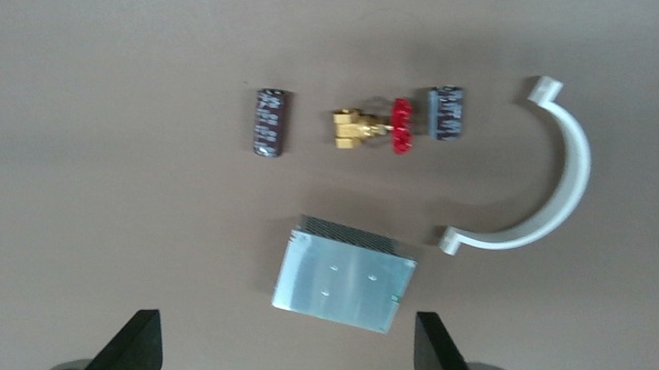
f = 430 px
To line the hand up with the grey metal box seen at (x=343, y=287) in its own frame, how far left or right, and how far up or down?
right by 1.6 in and down by 3.3 in

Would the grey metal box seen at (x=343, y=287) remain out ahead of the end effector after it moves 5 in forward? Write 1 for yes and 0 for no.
1

